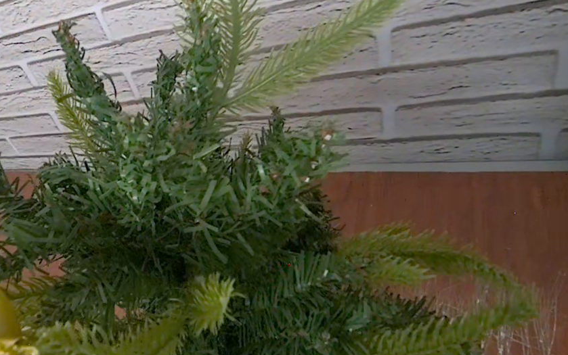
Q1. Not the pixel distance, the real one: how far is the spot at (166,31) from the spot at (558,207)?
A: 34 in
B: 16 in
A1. B

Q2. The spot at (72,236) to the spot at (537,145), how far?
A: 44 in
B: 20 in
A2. B

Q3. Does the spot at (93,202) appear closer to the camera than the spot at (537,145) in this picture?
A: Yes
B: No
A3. A

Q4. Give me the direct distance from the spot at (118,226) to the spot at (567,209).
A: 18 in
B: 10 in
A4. A

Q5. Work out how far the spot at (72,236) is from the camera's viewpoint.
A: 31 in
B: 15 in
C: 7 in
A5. C

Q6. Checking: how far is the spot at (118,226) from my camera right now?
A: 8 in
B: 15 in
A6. A

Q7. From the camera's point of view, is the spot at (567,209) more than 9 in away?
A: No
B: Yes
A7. B

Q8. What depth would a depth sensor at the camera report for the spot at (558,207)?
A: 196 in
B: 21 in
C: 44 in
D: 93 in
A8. B

